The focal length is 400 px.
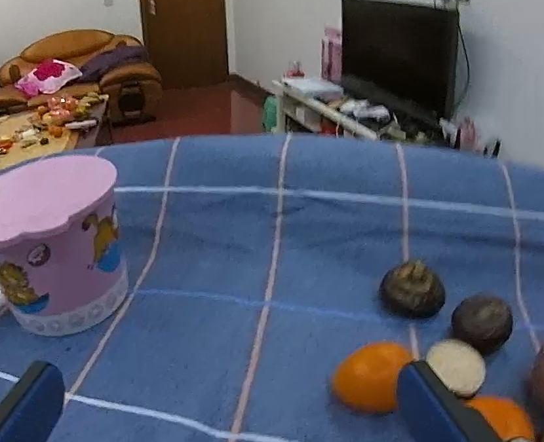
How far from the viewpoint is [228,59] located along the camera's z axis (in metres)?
4.17

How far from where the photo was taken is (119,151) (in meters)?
0.34

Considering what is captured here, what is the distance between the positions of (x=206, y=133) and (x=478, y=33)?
6.709 ft

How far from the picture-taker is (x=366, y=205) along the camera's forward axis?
0.28 metres

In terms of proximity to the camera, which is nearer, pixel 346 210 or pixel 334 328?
pixel 334 328

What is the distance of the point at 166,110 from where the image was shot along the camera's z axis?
342.5 centimetres

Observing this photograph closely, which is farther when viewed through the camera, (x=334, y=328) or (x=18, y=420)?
(x=334, y=328)

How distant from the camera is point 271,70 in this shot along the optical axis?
328.6cm

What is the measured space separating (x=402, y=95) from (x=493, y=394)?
5.442 ft

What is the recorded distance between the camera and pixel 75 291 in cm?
20.4

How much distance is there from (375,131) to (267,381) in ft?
4.81

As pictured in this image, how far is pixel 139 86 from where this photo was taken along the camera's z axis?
2906 mm

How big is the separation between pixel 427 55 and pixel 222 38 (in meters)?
3.13

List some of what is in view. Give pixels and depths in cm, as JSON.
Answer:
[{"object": "pink lidded mug", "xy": [48, 245], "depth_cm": 18.1}, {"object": "blue checked cloth", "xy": [175, 340], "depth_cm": 21.3}]

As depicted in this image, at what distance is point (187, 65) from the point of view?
400.6 centimetres

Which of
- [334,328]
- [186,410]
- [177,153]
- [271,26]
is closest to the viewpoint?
[186,410]

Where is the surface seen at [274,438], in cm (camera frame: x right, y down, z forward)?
(0.3, 9.8, 16.3)

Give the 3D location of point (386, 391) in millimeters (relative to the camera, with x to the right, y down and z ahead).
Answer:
(54, 76, 167)
